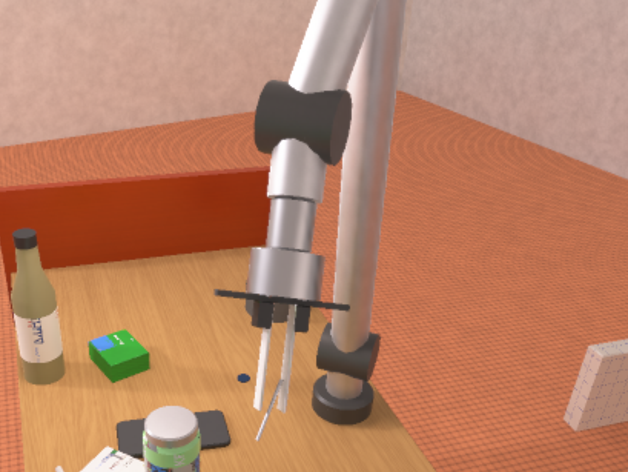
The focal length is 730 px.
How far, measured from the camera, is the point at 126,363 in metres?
1.041

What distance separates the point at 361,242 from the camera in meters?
0.862

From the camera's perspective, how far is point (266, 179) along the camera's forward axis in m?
1.416

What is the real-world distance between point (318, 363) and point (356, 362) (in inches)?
2.17

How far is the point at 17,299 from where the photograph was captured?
96.1 centimetres

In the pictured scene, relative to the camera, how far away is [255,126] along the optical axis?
0.660 m

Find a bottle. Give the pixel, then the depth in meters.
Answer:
(36, 314), 0.969 meters

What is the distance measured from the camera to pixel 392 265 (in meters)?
2.940

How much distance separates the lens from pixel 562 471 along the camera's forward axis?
6.390 feet

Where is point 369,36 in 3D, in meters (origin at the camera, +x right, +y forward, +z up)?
(0.052, 0.733, 0.189)

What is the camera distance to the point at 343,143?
690 mm

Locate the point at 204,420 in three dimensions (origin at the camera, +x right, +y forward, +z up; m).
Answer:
(-0.149, 0.970, -0.253)
